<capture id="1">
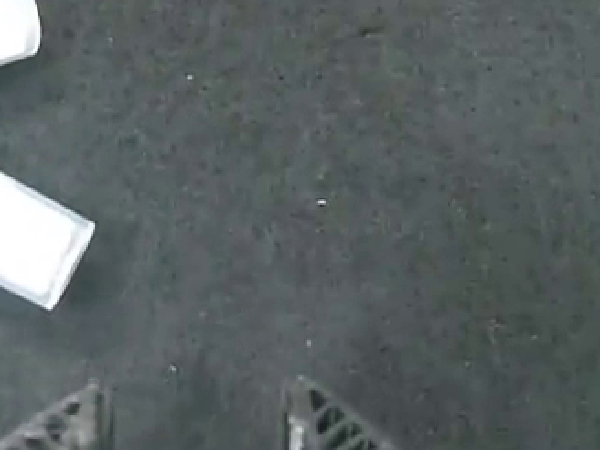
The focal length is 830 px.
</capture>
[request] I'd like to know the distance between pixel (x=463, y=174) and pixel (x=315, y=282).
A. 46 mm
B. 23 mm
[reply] A. 46 mm
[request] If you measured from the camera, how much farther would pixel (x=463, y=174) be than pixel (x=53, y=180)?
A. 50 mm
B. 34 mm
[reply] B. 34 mm
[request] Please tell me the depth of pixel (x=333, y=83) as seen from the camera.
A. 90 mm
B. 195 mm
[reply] B. 195 mm
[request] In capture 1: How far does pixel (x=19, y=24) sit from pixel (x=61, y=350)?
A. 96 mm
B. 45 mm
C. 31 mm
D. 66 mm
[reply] D. 66 mm
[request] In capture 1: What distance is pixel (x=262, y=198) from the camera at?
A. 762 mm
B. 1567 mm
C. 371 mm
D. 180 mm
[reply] D. 180 mm
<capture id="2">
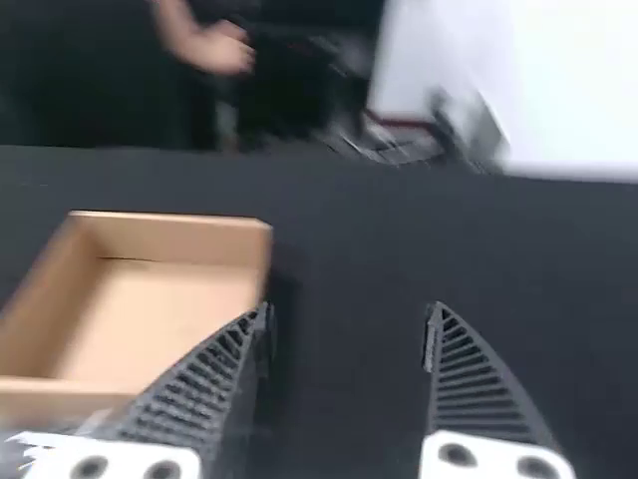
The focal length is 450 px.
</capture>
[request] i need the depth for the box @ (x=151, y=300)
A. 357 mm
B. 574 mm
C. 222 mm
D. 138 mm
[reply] A. 357 mm
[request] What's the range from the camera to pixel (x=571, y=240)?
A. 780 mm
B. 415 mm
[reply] B. 415 mm
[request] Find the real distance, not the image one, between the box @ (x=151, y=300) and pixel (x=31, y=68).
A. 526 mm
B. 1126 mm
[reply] A. 526 mm
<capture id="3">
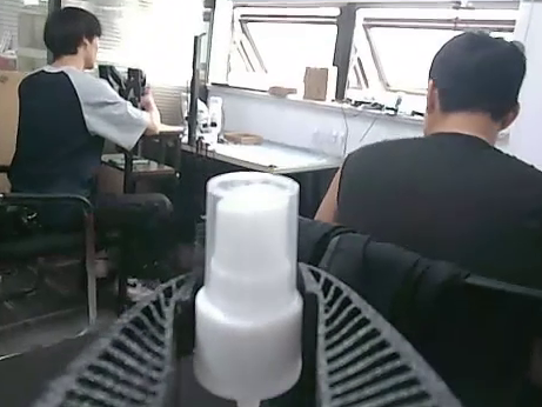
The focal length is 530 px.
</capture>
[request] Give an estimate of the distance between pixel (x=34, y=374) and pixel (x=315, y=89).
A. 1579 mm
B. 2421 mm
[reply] B. 2421 mm
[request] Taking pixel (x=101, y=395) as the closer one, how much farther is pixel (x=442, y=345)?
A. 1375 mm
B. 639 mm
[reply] B. 639 mm
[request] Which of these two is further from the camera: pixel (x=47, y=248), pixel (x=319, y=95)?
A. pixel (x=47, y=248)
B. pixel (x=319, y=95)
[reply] B. pixel (x=319, y=95)
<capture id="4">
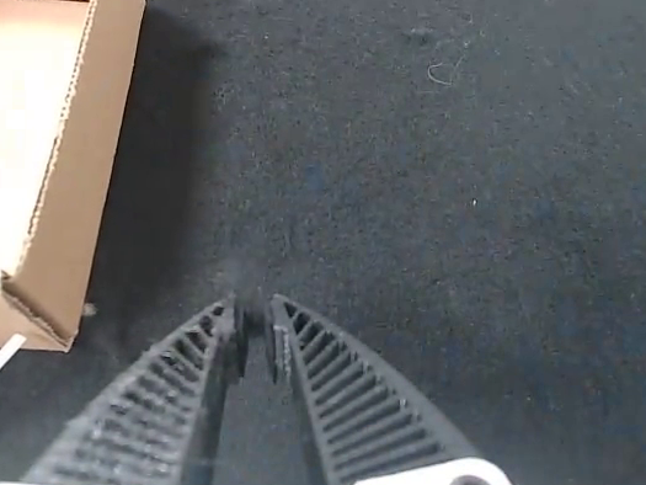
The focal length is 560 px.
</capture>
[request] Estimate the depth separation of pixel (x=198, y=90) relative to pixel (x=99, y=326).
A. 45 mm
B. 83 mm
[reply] A. 45 mm
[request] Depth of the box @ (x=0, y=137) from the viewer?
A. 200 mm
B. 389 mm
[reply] A. 200 mm
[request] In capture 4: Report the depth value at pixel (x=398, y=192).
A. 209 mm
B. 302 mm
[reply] A. 209 mm
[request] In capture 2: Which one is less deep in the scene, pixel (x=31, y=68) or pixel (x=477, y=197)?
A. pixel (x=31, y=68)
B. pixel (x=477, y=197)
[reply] B. pixel (x=477, y=197)
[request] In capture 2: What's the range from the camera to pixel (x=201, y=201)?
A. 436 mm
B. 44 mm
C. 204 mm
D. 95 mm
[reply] A. 436 mm
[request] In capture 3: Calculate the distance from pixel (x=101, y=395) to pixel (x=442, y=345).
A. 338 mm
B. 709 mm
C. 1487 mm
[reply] B. 709 mm
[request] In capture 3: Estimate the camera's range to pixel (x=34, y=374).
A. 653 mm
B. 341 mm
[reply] A. 653 mm
